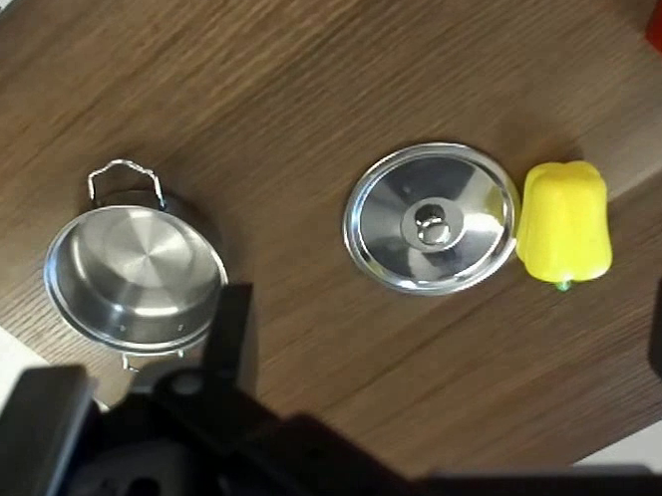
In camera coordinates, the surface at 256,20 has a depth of 0.356 meters.
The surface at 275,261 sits 0.431 meters from the camera.
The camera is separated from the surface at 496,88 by 0.370 meters.
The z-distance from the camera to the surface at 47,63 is 0.372 meters.
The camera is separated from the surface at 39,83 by 0.378 meters.
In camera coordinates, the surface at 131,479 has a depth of 0.113 meters.
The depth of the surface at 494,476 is 0.098 meters.
